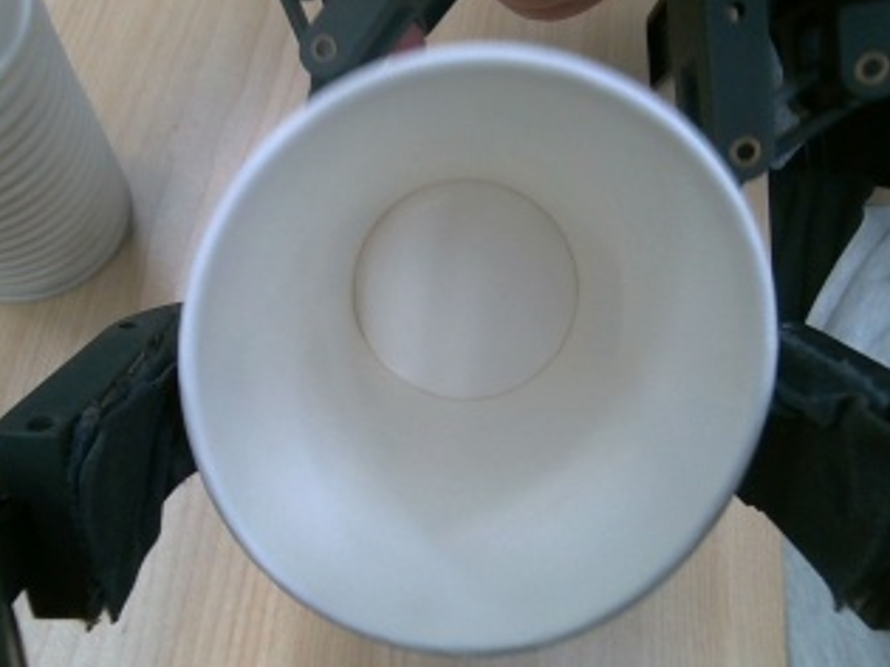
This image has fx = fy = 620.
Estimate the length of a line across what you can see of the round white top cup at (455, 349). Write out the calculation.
Actual size ≈ 7.1 cm
Edge pixels: (182, 349), (775, 349)
Apparent size = 775 - 182 = 593 px
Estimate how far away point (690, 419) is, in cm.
8.3
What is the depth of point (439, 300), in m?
0.123
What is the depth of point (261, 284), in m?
0.084
